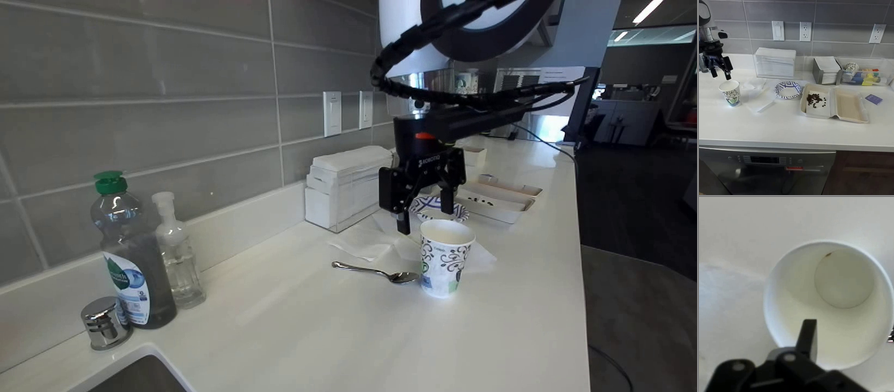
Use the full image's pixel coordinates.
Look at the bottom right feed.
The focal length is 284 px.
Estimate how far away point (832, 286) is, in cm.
29.8
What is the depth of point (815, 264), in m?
0.294
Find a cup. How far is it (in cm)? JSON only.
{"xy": [831, 310], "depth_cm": 30.2}
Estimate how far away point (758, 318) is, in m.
0.318
